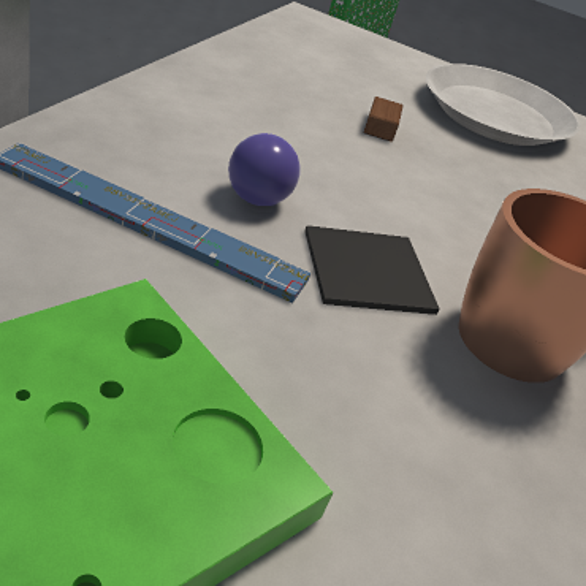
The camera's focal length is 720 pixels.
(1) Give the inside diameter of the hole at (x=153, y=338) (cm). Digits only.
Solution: 2.7
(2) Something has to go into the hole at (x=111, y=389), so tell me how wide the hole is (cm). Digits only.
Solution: 1.0
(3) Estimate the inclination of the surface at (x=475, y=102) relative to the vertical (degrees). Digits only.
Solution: 90
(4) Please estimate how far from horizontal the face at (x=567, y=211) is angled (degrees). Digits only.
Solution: 90
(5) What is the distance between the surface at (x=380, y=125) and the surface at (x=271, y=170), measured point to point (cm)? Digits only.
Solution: 18.3
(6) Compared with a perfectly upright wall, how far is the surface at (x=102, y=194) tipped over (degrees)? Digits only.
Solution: 90
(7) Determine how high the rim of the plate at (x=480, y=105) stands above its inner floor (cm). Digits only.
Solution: 1.4
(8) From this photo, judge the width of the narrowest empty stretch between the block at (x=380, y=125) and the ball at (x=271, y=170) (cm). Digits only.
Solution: 13.8
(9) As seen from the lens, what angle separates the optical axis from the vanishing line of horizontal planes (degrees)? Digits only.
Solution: 38
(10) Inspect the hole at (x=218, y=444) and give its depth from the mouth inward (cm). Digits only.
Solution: 0.4
